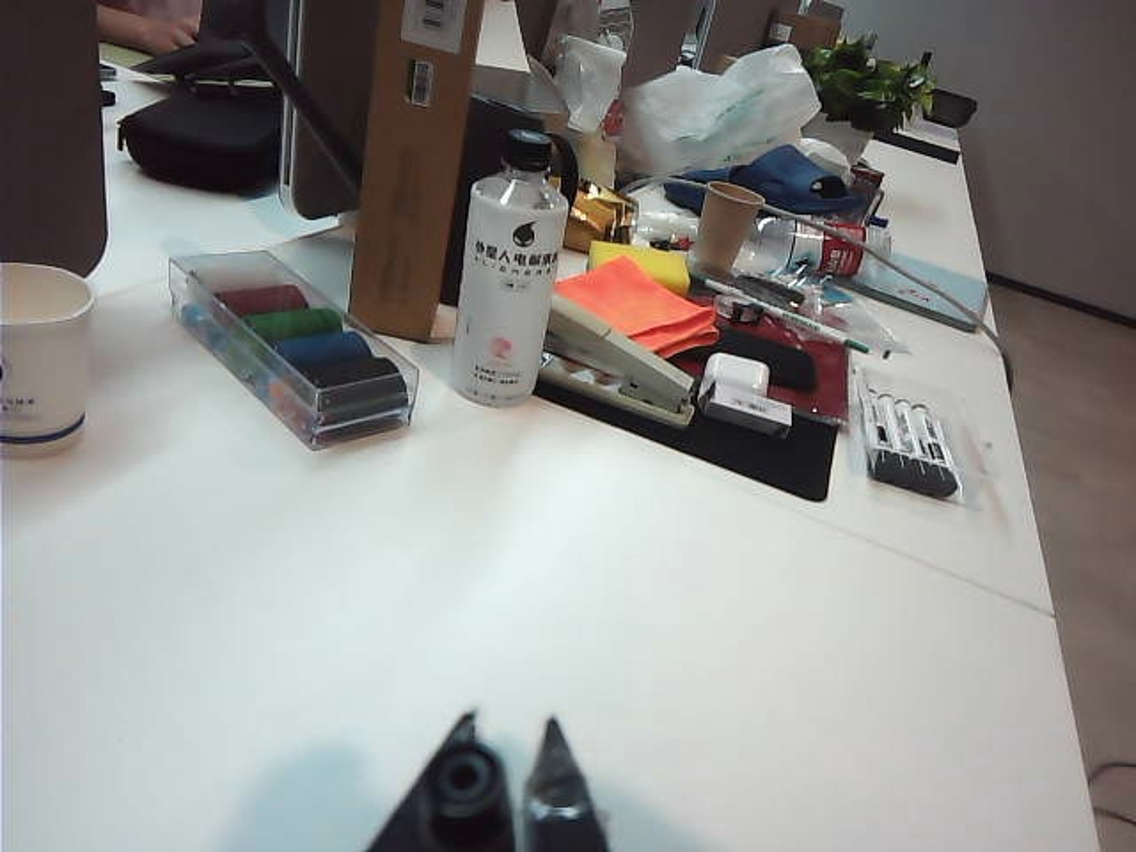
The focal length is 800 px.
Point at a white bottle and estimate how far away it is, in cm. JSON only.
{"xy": [519, 213], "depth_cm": 51.5}
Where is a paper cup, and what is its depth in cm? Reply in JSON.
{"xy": [45, 300], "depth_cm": 42.4}
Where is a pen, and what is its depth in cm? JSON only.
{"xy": [783, 315], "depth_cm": 86.2}
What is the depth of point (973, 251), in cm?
146.7
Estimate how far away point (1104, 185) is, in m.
3.672
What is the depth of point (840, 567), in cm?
52.5
